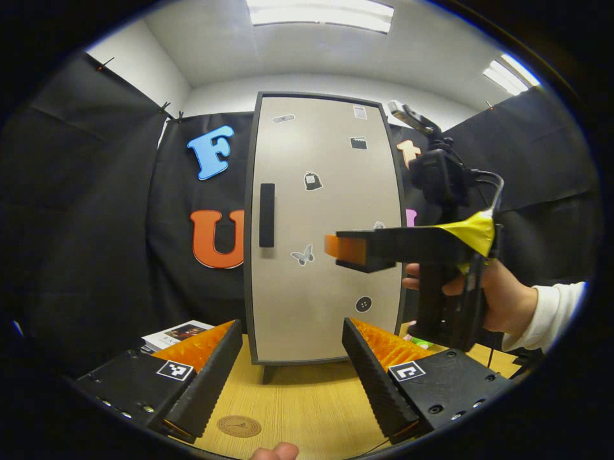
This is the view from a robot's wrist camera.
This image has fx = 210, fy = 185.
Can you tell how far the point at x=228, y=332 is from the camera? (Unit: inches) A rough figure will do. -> 5 inches
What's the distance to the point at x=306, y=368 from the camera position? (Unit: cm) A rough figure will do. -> 53 centimeters
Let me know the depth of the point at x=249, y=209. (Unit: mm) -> 422 millimeters
